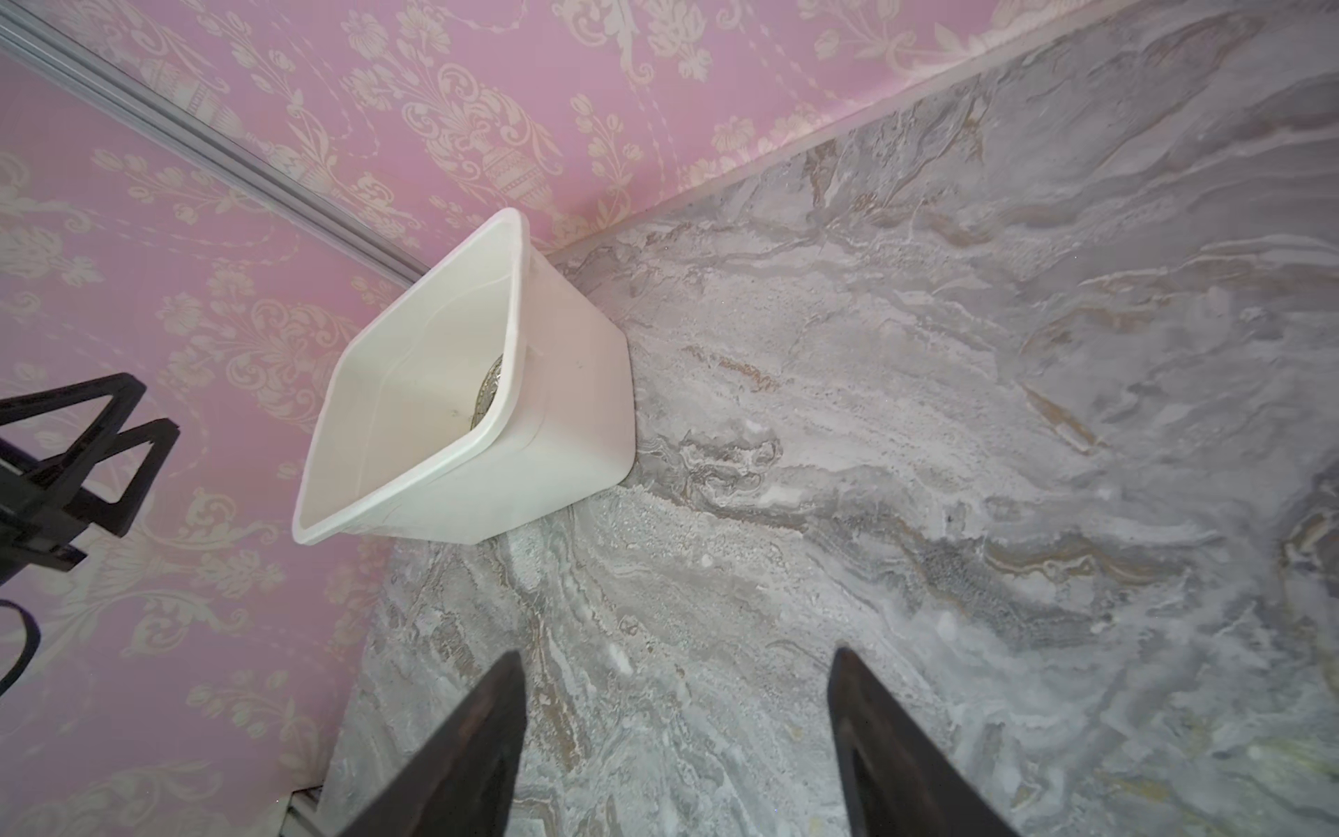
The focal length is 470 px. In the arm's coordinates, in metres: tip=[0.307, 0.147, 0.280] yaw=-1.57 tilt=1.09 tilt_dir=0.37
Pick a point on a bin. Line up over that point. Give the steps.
Bin: pixel (572, 405)
Where the gripper would land: (915, 679)
Error right in the picture ~ -0.208 m
Error up in the picture ~ 0.195 m
Picture right, in the arm's axes = (cos(yaw), sin(yaw)) = (cos(-1.57), sin(-1.57)) = (0.001, -1.000)
Picture up, in the arm's axes = (-sin(yaw), cos(yaw)) = (1.000, 0.001)
Move = error right * picture right + error up * picture up = -0.208 * (0.001, -1.000) + 0.195 * (1.000, 0.001) = (0.195, 0.208) m
New position = tip + move = (0.307, 0.147) + (0.195, 0.208) = (0.502, 0.355) m
Length of the move = sqrt(0.195**2 + 0.208**2) = 0.285 m
Lined up already (within 0.02 m)? 0.285 >= 0.02, so no
